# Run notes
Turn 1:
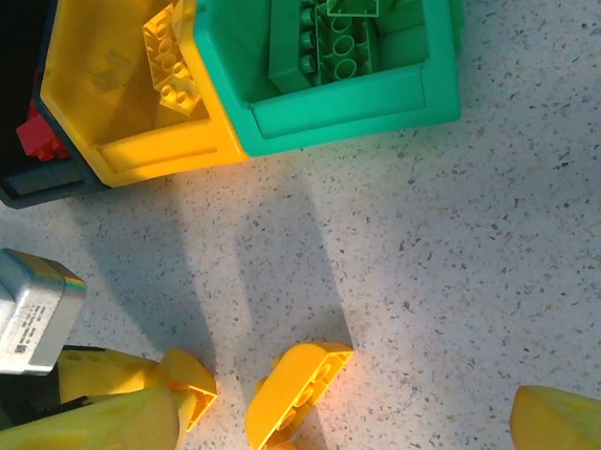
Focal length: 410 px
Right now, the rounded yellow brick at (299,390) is eleven centimetres from the gripper tips.
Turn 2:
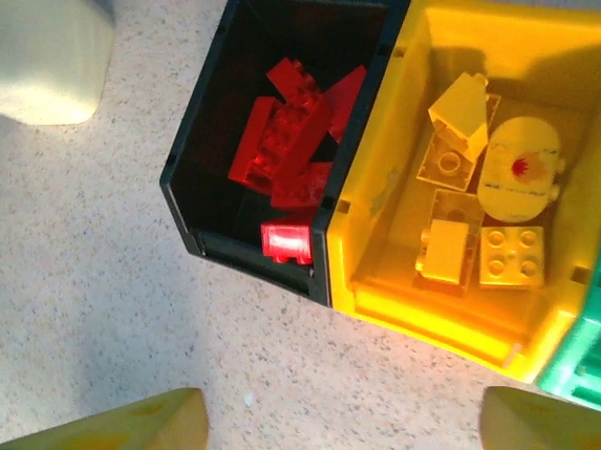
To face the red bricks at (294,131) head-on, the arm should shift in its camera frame up.
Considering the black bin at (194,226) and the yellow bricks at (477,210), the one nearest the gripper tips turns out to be the yellow bricks.
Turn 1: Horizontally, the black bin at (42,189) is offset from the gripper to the left.
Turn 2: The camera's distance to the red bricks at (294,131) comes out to twenty-seven centimetres.
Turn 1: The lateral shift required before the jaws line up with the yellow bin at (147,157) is twelve centimetres left.
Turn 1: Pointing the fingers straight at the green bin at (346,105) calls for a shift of zero centimetres right and five centimetres up.
